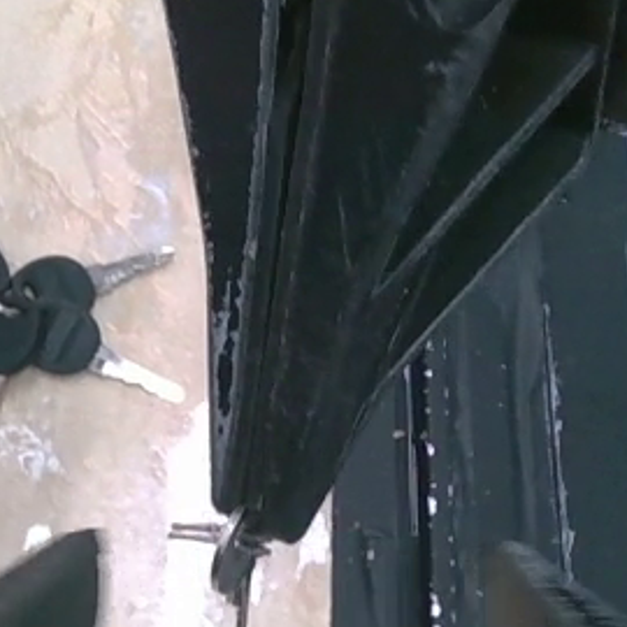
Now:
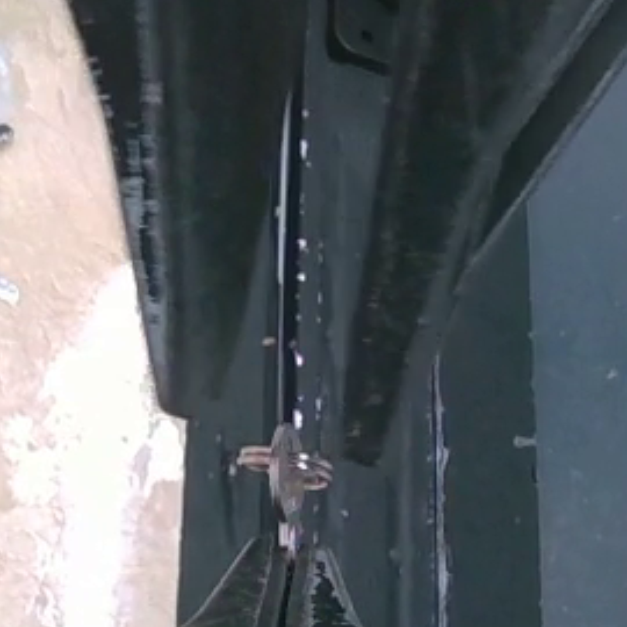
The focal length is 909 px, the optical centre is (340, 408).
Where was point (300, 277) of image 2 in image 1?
[427, 374]
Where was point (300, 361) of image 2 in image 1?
[432, 450]
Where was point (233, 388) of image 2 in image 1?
[372, 478]
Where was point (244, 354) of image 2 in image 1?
[381, 445]
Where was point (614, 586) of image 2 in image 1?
out of view
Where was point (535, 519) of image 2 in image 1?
out of view
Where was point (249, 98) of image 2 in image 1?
moved
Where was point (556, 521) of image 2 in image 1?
out of view
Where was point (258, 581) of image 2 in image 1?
on the gripper
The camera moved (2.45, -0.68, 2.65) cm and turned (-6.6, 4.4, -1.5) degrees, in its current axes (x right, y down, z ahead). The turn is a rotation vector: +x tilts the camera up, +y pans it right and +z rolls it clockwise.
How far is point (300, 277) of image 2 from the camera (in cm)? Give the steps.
In image 1: (427, 374)
Lens distortion: small
With the camera's turn undone = (427, 374) rotated by (6.6, -4.4, 1.5) degrees = (360, 270)
Disparity in x = 360 - 300 = 60 px
Pixels from centre = 360 - 340 = 20 px
Depth = (focal length · move right - pixels from centre · move ahead) / disparity = (909 · 2.45 - 20 · 2.65) / 60 = (2227.05 - 53) / 60 = 2174.05 / 60 = 36.2 cm
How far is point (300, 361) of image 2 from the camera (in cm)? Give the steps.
In image 1: (432, 450)
Lens distortion: small
With the camera's turn undone = (432, 450) rotated by (6.6, -4.4, 1.5) degrees = (362, 347)
Disparity in x = 362 - 300 = 62 px
Pixels from centre = 362 - 340 = 22 px
Depth = (focal length · move right - pixels from centre · move ahead) / disparity = (909 · 2.45 - 22 · 2.65) / 62 = (2227.05 - 58.3) / 62 = 2168.75 / 62 = 35.0 cm
